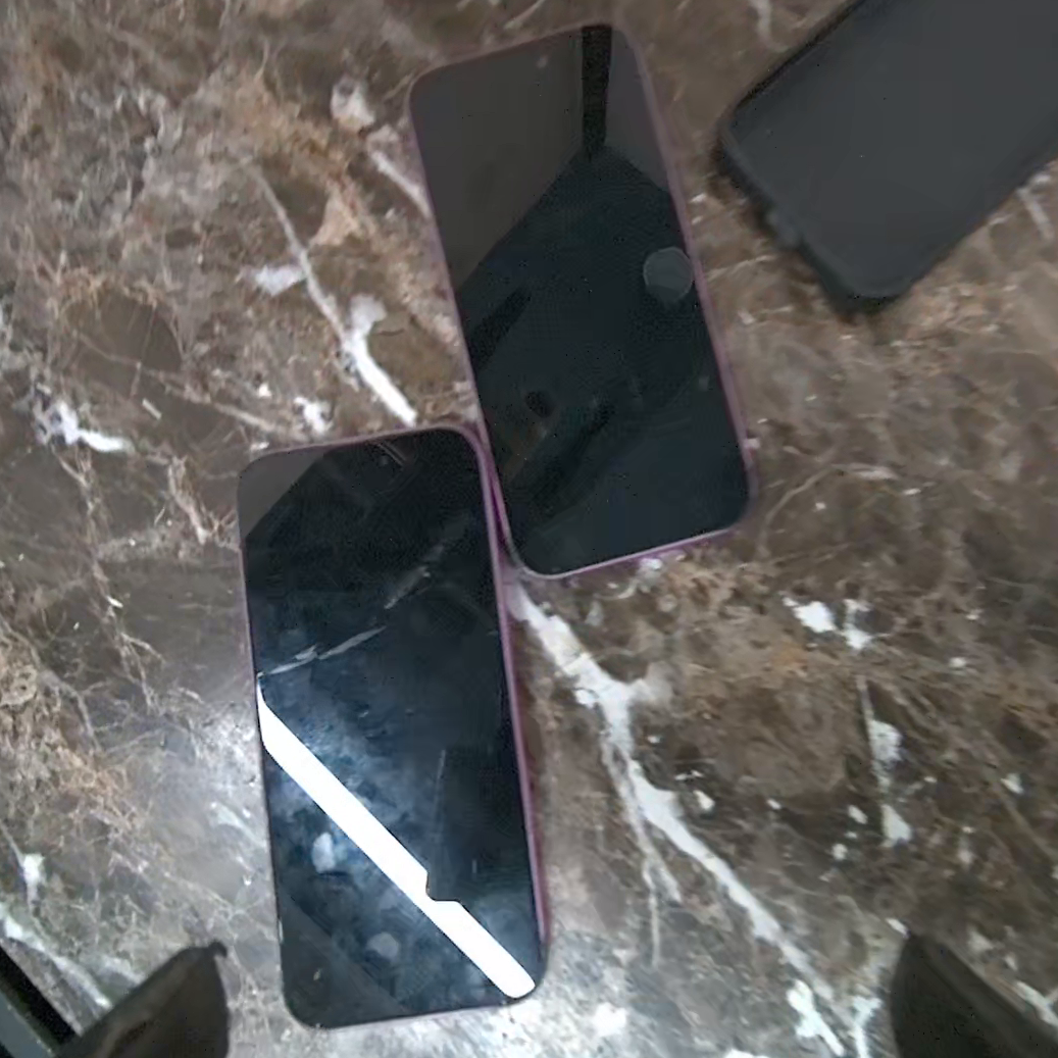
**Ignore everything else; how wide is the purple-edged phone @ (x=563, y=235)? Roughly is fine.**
7 centimeters

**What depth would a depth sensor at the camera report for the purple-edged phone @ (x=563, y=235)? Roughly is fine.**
20 centimeters

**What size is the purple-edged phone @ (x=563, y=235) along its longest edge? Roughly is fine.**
15 centimeters

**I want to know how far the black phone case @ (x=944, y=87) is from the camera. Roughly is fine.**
21 centimeters

